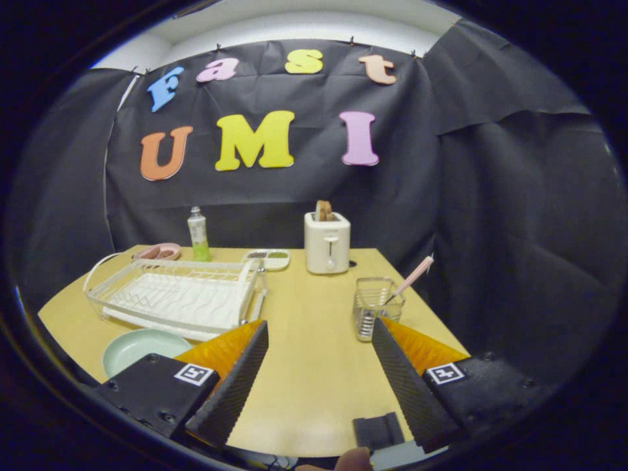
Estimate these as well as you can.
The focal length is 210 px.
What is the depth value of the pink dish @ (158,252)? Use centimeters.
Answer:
about 68.3 cm
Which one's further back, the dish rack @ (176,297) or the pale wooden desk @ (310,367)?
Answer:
the dish rack
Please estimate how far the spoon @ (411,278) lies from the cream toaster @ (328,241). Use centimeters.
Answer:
about 31.6 cm
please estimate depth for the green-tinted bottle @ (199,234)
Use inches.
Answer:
about 24.5 in
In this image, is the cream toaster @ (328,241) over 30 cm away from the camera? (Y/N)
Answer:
Y
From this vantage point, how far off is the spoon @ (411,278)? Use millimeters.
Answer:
about 285 mm
